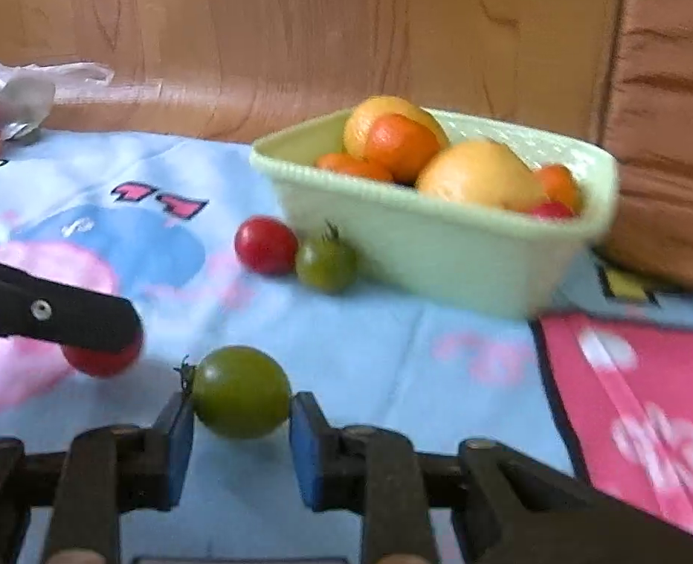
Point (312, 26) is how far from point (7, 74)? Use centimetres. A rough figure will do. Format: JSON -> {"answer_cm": 29}
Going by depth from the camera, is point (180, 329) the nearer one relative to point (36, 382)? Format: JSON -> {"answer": false}
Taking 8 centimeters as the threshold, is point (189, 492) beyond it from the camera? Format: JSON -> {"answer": true}
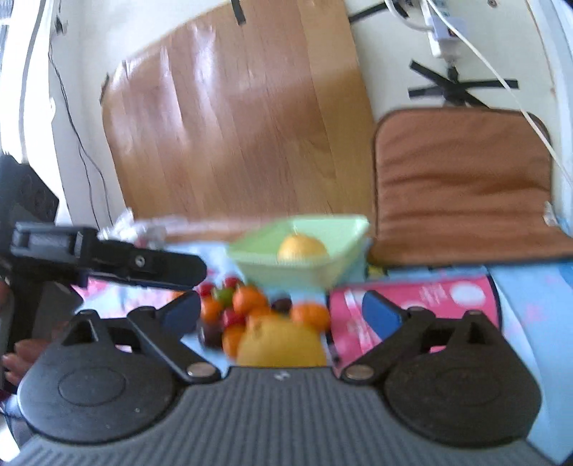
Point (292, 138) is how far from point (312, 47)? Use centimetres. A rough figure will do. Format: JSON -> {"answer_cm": 18}
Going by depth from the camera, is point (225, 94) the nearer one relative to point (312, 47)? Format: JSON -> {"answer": false}
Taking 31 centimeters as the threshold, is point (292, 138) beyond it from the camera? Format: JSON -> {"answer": true}
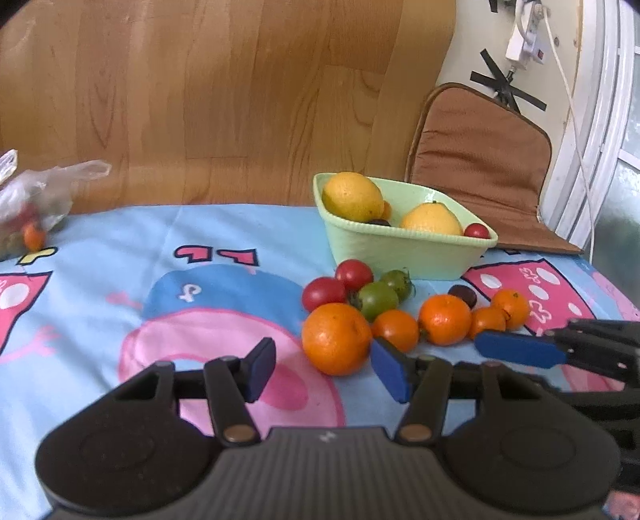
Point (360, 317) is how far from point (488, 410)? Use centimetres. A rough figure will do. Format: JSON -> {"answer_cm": 11}
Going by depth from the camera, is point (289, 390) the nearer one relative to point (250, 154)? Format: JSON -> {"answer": true}
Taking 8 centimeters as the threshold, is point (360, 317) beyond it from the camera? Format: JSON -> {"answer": true}
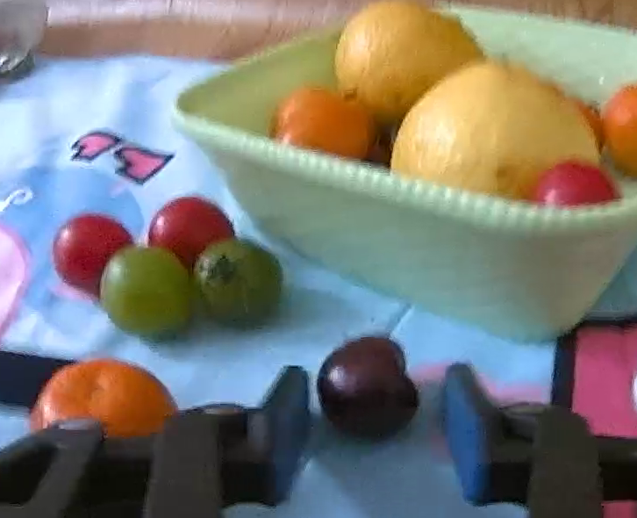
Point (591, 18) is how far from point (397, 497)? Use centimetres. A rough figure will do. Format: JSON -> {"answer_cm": 31}
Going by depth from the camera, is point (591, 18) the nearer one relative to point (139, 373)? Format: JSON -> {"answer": false}
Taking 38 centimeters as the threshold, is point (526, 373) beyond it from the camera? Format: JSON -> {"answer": false}
